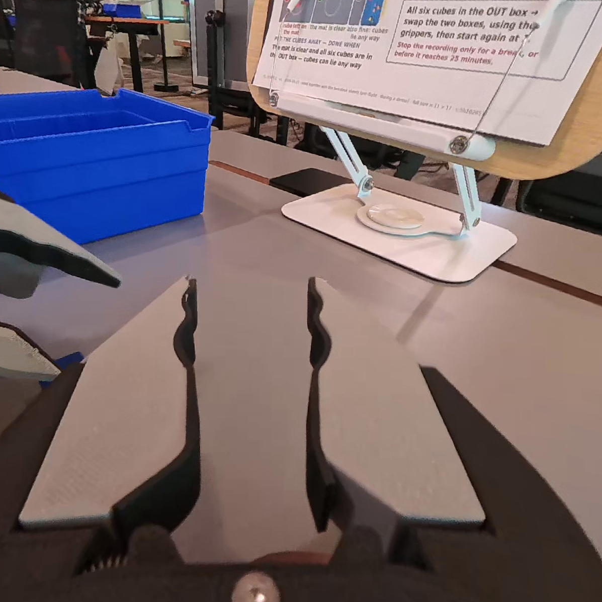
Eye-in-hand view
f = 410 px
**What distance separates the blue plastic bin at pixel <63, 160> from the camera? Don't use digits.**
thirty-two centimetres

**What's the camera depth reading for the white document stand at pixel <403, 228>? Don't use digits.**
forty-six centimetres

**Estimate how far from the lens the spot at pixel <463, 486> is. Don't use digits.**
seven centimetres

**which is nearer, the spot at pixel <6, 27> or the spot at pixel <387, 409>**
the spot at pixel <387, 409>

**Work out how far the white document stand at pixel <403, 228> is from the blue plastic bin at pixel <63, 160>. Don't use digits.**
thirty-four centimetres

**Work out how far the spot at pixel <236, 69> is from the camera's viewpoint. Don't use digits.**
one hundred five centimetres

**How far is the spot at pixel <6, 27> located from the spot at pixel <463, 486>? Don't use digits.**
four hundred four centimetres

